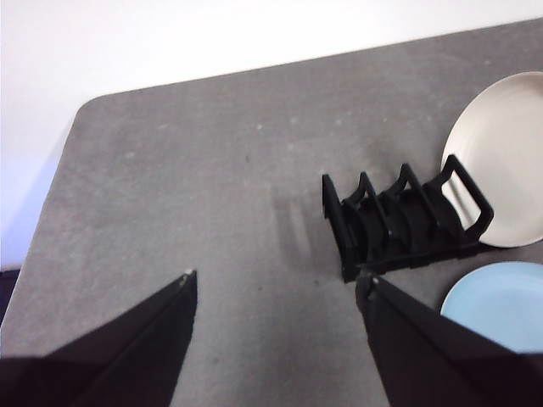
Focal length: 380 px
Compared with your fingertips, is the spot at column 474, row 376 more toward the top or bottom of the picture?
bottom
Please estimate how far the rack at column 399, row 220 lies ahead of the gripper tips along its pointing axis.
~35.9 cm
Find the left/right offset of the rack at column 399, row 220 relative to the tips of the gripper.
right by 16.2 cm
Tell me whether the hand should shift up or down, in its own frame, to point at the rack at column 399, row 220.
down
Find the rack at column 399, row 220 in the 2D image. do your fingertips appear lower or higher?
lower
